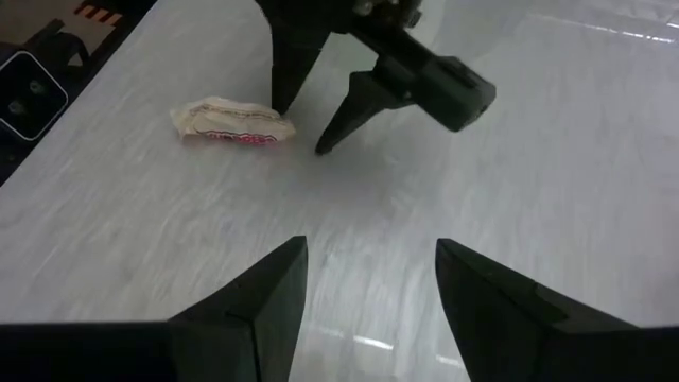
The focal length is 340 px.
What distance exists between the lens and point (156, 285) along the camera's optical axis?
0.626ft

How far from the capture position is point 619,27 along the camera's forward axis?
0.368 metres

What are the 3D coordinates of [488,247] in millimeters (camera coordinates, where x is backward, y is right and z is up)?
(-226, 97, -36)

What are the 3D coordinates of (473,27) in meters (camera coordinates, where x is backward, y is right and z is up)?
(-0.338, 0.130, 0.163)

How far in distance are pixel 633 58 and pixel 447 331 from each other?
34.9 centimetres

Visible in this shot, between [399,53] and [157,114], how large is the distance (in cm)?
17.5

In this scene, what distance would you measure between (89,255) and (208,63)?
16.4cm

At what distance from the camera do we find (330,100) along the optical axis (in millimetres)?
270

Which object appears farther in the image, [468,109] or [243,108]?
[243,108]

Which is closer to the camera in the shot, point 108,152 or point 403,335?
point 403,335

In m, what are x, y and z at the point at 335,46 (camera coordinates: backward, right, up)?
(-0.300, -0.005, 0.128)

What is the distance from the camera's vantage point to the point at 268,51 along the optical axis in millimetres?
288

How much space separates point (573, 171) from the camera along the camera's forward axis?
0.265 meters

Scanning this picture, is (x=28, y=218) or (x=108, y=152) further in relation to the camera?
(x=108, y=152)

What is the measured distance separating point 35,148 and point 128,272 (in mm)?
110

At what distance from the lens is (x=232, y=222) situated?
0.213 metres

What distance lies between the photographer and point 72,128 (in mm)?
230

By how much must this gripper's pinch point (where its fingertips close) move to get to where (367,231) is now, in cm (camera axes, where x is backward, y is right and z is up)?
(-11.2, 0.6, -0.6)

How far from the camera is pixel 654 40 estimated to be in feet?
1.187

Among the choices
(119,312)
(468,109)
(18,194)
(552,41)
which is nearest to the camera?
(468,109)

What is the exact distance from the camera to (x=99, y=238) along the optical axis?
0.199 m

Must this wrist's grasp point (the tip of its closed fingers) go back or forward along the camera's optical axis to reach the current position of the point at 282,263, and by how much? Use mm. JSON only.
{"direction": "back", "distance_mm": 25}

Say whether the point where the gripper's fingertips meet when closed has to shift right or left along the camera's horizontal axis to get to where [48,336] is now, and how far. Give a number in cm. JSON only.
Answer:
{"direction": "left", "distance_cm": 4.0}

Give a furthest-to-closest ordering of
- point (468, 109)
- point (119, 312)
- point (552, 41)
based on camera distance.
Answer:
point (552, 41), point (119, 312), point (468, 109)

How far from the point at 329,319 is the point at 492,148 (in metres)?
0.179

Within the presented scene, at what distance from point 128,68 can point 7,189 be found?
115 mm

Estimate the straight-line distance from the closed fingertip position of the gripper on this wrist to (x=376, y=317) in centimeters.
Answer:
10.3
